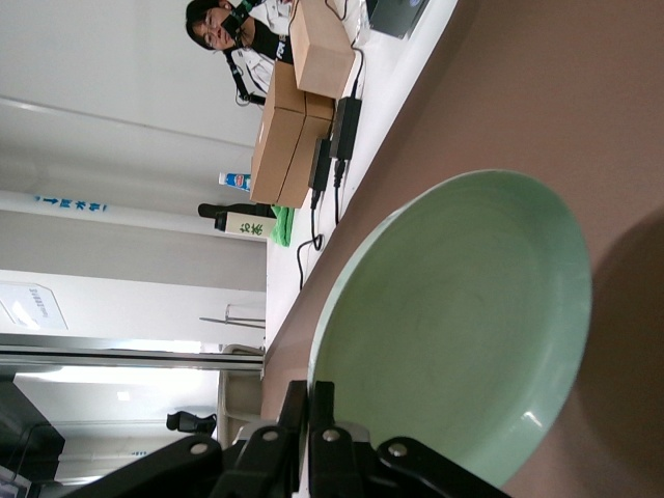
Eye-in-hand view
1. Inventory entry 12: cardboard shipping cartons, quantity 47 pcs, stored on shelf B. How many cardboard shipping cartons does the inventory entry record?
47 pcs
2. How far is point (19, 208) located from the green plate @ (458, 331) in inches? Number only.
104.9
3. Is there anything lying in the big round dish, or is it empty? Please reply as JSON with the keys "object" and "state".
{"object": "dish", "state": "empty"}
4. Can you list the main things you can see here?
Green plate, black gripper, cardboard boxes, power adapters, cables, a person
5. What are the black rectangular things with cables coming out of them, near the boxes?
Power adapters
